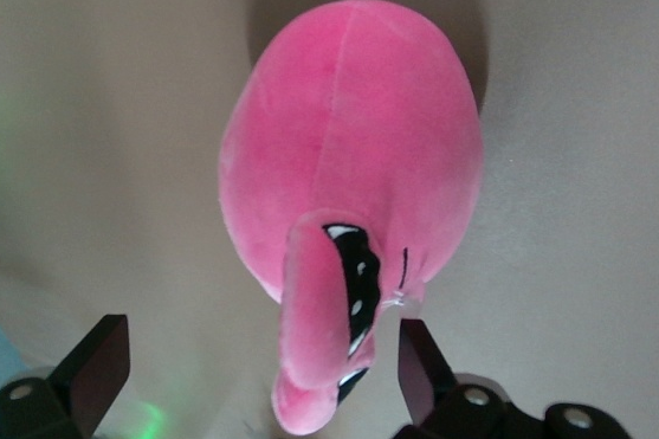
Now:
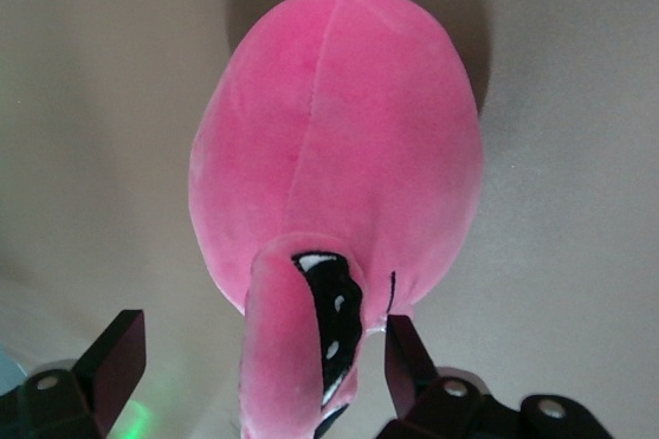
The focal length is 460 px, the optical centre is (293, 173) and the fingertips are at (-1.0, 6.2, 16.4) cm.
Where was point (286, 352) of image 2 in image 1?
[321, 302]
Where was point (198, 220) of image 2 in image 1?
[229, 208]
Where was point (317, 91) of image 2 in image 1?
[337, 90]
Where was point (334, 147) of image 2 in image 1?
[352, 138]
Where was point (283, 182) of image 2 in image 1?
[309, 169]
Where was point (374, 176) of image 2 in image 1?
[388, 163]
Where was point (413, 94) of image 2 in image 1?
[420, 92]
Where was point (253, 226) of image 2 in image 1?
[283, 208]
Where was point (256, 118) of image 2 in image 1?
[283, 115]
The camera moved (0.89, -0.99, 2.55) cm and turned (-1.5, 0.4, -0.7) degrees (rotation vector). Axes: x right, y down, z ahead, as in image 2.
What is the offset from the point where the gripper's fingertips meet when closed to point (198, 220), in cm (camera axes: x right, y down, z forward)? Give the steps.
Same point in image 1: (229, 208)
Lens distortion: small
With the camera's turn undone = (229, 208) rotated by (1.5, -0.4, 0.7) degrees = (225, 195)
Disparity in x = 225 - 198 = 27 px
Pixels from centre = 225 - 293 = -68 px
Depth = (focal length * move right - pixels from centre * move ahead) / disparity = (460 * 0.89 - (-68) * 2.55) / 27 = (409.4 - (-173.4)) / 27 = 582.8 / 27 = 21.6 cm
Right of the camera = (x - centre x) * depth / focal length = (198 - 293) * 21.6 / 460 = -4.5 cm
Down from the camera = (y - centre y) * depth / focal length = (220 - 173) * 21.6 / 460 = 2.2 cm
Offset = (right, down, depth) - fingertips = (-4.5, 2.2, 21.6) - (-1.0, 6.2, 16.4) = (-3.5, -4.0, 5.2) cm
Between the fingers? no
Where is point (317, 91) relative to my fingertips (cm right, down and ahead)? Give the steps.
Same point in image 1: (337, 90)
Lens distortion: small
With the camera's turn undone = (337, 90) rotated by (1.5, -0.4, 0.7) degrees = (335, 78)
Disparity in x = 335 - 317 = 18 px
Pixels from centre = 335 - 293 = 42 px
Depth = (focal length * move right - pixels from centre * move ahead) / disparity = (460 * 0.89 - 42 * 2.55) / 18 = (409.4 - 107.1) / 18 = 302.3 / 18 = 16.8 cm
Right of the camera = (x - centre x) * depth / focal length = (317 - 293) * 16.8 / 460 = 0.9 cm
Down from the camera = (y - centre y) * depth / focal length = (91 - 173) * 16.8 / 460 = -3.0 cm
Offset = (right, down, depth) - fingertips = (0.9, -3.0, 16.8) - (-1.0, 6.2, 16.4) = (1.9, -9.2, 0.4) cm
Between the fingers? no
